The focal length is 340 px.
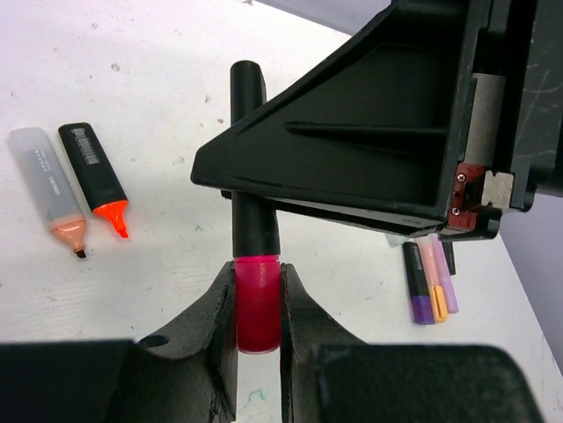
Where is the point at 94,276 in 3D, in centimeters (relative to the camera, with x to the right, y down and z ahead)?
(-13.9, 4.5, 24.5)

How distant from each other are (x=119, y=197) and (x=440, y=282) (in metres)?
0.396

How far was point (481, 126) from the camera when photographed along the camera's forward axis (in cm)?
9.6

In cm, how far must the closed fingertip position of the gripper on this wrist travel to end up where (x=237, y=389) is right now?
17.3

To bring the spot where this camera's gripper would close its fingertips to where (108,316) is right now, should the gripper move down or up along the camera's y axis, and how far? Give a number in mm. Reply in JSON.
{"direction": "down", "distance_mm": 48}

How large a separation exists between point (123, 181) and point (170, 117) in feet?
0.275

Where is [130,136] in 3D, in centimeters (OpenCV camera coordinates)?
(-13.7, -6.8, 29.9)

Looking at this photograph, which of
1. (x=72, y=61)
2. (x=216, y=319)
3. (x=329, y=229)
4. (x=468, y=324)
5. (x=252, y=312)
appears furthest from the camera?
(x=468, y=324)

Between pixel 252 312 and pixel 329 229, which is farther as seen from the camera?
pixel 329 229

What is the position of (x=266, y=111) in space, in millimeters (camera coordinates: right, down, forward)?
(-7, -34, 113)

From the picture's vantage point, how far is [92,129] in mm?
272

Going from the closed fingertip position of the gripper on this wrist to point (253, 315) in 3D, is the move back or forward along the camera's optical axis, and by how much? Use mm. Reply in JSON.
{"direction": "back", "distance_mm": 30}

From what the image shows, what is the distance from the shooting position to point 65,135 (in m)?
0.259

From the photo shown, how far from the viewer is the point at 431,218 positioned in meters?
0.091

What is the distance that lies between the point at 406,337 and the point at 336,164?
1.172 feet

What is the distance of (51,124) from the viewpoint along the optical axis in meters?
0.266

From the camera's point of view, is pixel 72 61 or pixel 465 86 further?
pixel 72 61

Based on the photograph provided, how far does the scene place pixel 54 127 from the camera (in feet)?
0.872

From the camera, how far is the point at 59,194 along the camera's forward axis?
0.783 feet

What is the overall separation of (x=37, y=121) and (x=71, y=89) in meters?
0.042

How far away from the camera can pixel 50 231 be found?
233 millimetres

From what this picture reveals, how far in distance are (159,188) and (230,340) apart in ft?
0.740

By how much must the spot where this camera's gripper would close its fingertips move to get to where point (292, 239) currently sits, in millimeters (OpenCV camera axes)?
(14, 2, 210)

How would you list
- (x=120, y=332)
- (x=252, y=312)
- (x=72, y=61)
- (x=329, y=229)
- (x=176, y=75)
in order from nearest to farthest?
1. (x=252, y=312)
2. (x=120, y=332)
3. (x=72, y=61)
4. (x=176, y=75)
5. (x=329, y=229)

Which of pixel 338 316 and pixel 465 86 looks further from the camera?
pixel 338 316

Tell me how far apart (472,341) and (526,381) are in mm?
519

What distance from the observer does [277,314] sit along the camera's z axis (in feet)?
0.399
